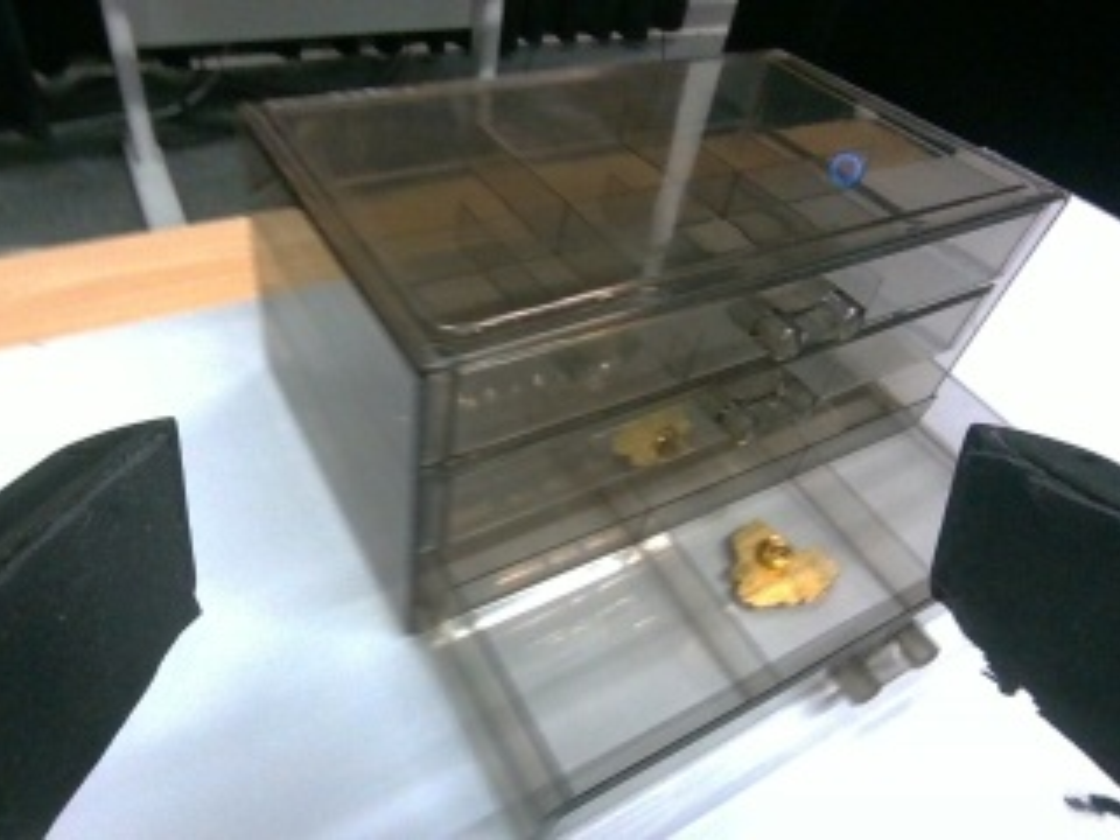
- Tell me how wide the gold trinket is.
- approx. 2.3 cm
